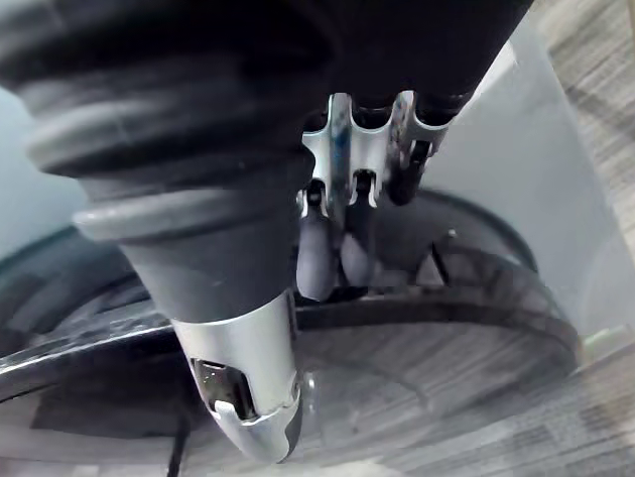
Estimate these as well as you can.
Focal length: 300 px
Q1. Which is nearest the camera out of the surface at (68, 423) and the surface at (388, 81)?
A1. The surface at (388, 81).

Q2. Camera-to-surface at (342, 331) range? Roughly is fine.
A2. 5 inches.

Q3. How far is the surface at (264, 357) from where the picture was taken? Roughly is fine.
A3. 3 inches.

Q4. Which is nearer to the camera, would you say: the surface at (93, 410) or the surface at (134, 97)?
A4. The surface at (134, 97).

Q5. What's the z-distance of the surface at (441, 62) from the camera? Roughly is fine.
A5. 3 inches.

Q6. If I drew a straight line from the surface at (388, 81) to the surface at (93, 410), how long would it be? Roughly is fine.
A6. 8 inches.

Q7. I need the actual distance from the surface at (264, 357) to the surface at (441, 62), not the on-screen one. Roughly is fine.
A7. 3 inches.

